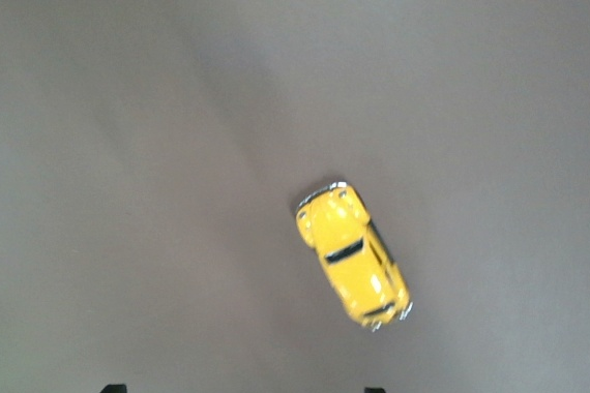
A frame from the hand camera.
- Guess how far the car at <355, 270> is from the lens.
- Approx. 26.7 centimetres.
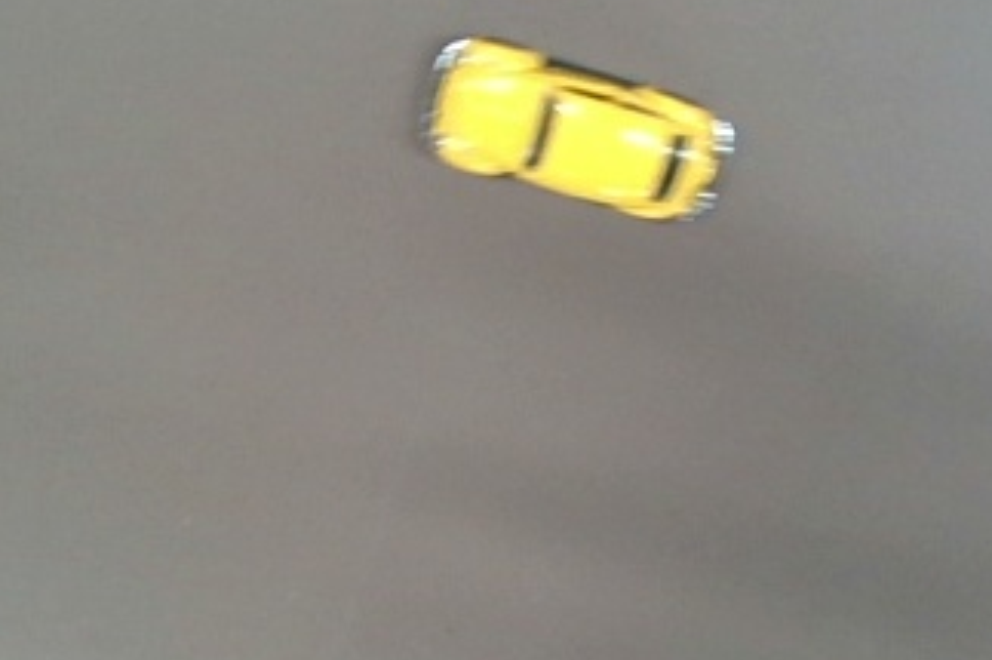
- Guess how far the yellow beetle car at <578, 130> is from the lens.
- Approx. 42.3 centimetres.
